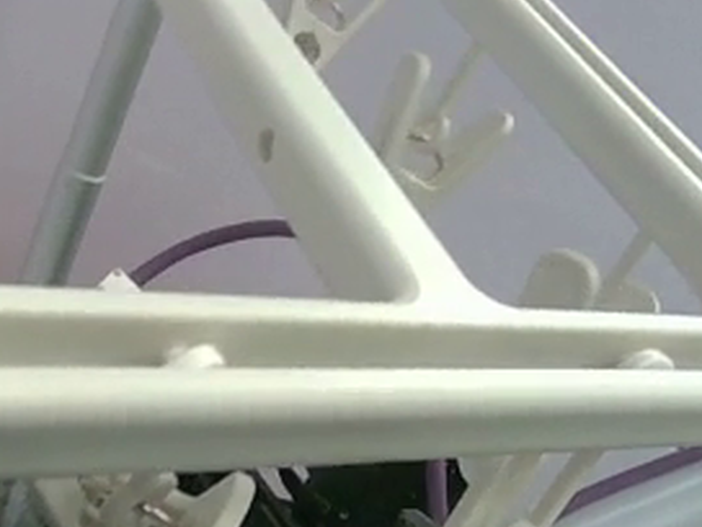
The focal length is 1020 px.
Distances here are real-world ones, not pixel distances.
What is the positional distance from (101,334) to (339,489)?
0.989ft

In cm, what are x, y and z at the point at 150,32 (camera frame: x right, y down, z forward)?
(-8.4, -9.5, 42.9)

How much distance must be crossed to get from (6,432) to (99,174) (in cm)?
36.2

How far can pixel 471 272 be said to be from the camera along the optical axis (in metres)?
0.87

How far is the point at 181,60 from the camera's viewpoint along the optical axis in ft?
2.90

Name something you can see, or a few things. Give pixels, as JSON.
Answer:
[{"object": "small white clip", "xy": [148, 525]}]

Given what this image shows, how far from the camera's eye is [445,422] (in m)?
0.14

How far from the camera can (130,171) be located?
91.0 centimetres

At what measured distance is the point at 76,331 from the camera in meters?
0.10

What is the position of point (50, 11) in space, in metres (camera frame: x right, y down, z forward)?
(-0.265, -0.221, 0.894)

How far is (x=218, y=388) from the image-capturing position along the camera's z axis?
11.0 cm

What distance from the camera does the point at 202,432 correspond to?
0.11 m

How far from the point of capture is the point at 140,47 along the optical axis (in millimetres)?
431

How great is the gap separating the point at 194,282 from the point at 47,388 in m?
0.82
